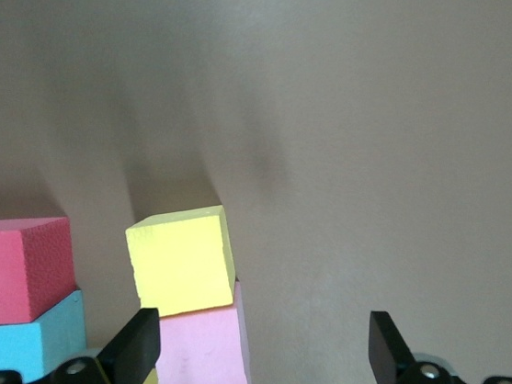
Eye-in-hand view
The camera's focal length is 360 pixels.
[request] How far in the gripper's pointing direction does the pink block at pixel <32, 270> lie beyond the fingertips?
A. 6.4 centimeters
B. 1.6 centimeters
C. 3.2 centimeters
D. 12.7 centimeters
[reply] A.
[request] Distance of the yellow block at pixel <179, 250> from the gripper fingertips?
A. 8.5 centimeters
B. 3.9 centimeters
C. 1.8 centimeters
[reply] A.
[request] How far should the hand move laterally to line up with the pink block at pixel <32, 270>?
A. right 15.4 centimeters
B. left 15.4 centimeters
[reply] B.
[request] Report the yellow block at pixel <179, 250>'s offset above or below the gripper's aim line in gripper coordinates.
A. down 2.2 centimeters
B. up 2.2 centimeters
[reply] B.
